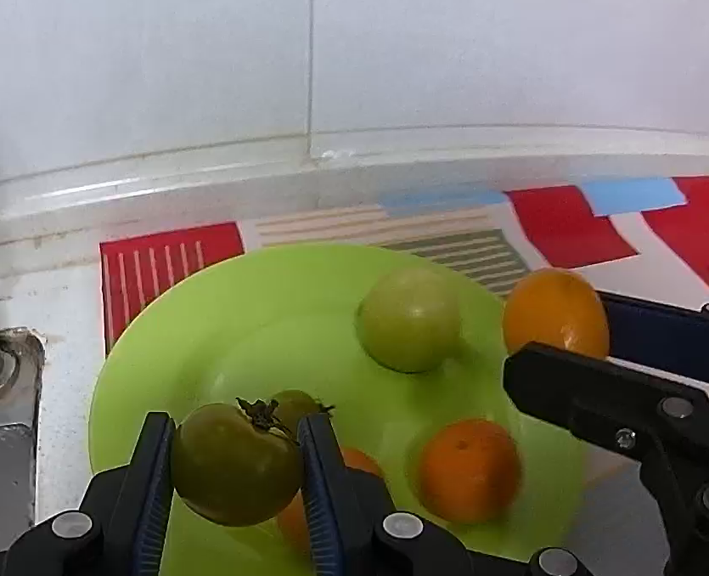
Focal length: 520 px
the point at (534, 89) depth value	38.4 centimeters
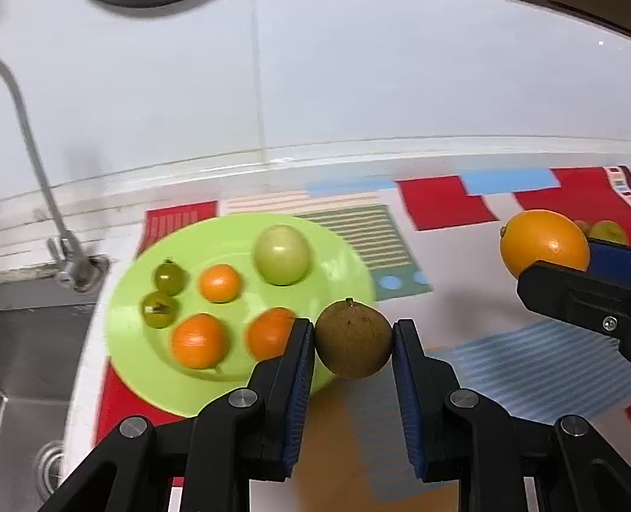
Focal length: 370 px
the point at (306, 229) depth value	35.3 centimeters
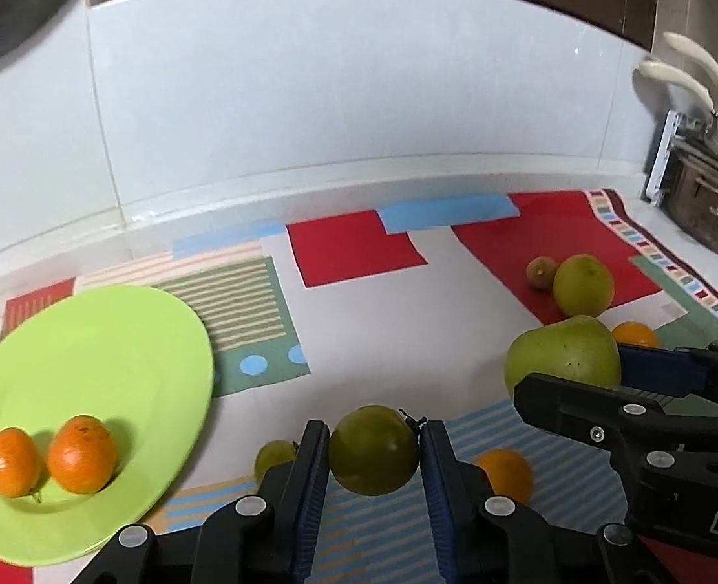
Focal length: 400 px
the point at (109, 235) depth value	31.0 centimeters
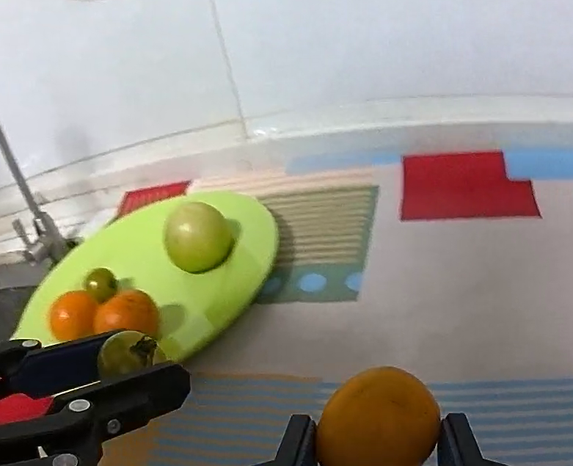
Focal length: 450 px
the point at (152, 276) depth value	34.6 centimeters
